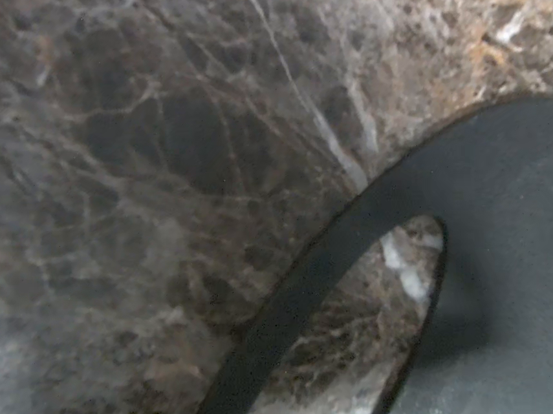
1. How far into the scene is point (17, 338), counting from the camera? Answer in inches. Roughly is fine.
4 in
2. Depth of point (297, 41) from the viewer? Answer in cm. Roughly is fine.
10 cm
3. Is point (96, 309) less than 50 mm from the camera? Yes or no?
No
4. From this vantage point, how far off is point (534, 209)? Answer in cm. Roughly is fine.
11 cm
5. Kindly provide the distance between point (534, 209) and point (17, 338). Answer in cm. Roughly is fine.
13 cm
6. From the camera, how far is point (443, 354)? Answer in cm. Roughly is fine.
11 cm
